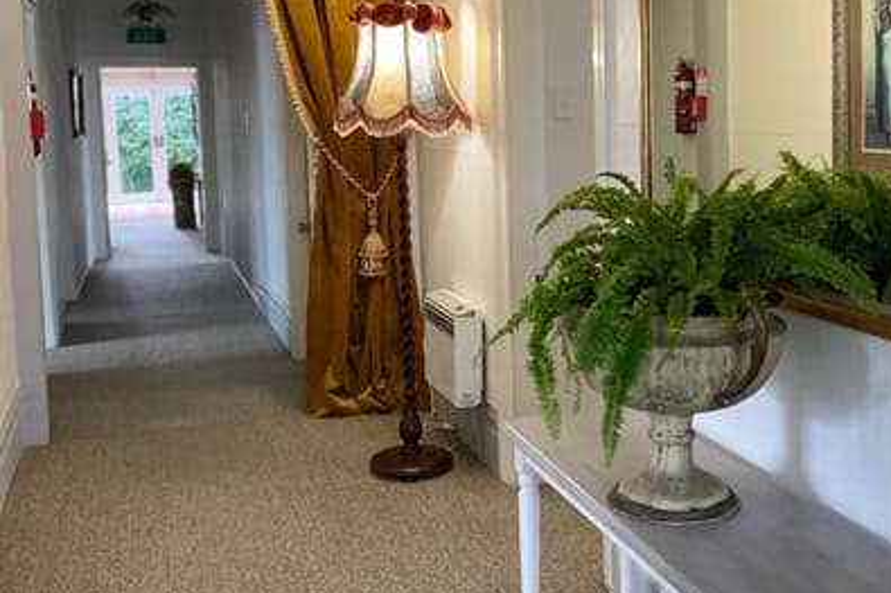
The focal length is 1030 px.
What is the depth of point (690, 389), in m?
1.75
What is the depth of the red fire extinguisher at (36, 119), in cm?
462.5
